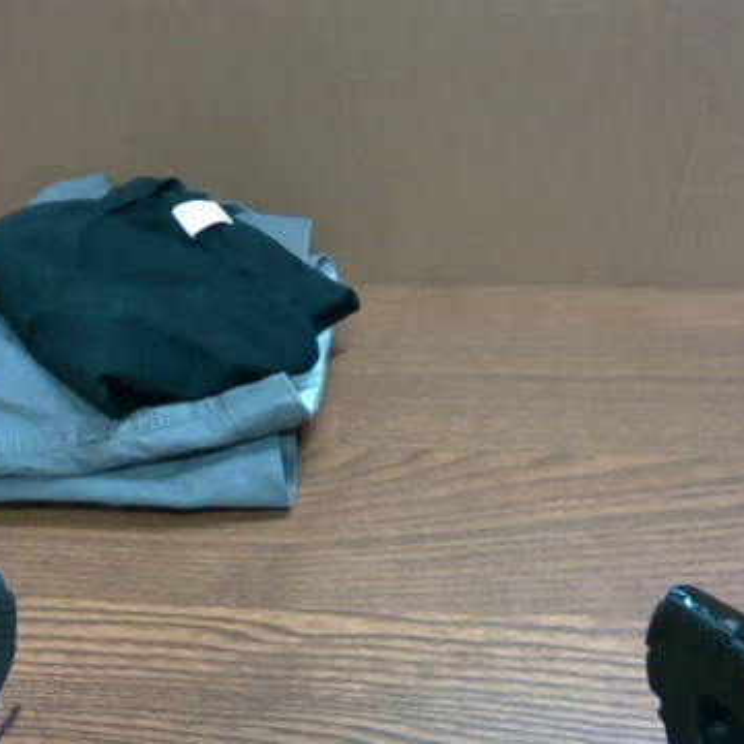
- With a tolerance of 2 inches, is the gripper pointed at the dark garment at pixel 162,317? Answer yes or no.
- no
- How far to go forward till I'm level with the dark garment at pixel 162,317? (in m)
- 0.266 meters
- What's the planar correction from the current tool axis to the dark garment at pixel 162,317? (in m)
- left by 0.094 meters; down by 0.059 meters
